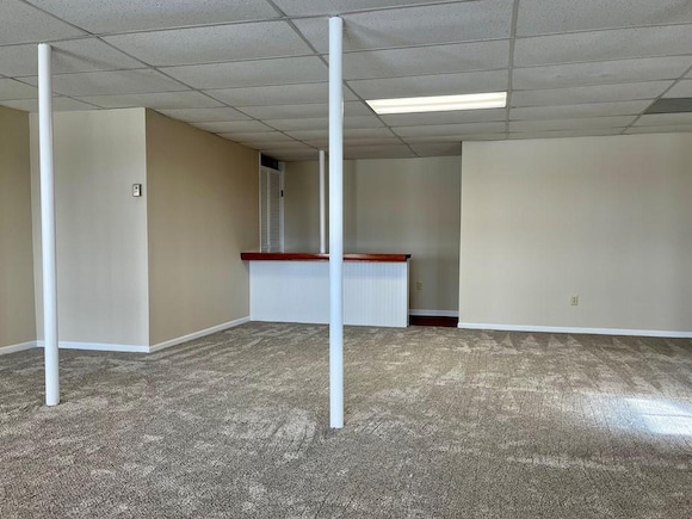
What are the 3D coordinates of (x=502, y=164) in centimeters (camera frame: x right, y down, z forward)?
(192, -117, 634)

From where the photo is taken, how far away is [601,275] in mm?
6150

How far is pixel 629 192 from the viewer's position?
6.07 metres

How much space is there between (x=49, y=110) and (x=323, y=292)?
4066mm

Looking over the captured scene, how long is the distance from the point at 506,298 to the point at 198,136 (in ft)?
13.6

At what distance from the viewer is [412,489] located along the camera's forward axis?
7.45 ft

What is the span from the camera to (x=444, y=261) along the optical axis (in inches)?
316

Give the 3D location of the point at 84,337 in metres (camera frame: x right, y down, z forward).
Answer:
(-2.64, 0.78, 5.19)

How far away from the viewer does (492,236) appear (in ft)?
21.0

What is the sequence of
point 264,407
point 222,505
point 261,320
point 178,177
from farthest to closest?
point 261,320 → point 178,177 → point 264,407 → point 222,505

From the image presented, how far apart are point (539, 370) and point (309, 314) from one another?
10.9 feet

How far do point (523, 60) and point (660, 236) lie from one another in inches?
145

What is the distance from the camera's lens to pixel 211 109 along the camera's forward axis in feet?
16.0

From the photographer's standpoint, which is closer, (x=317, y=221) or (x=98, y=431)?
(x=98, y=431)

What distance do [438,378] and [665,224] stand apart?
3.76m

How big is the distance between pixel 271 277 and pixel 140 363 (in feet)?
8.85

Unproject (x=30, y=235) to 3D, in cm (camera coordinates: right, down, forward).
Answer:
(-322, -24, 526)

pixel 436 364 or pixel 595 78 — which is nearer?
pixel 595 78

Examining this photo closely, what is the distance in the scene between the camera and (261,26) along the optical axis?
2.98 metres

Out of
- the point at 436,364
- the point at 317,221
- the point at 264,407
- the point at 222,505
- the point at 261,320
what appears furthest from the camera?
the point at 317,221

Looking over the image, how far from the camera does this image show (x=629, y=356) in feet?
16.2

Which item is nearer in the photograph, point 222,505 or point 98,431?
point 222,505

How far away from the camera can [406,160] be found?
8.09 m
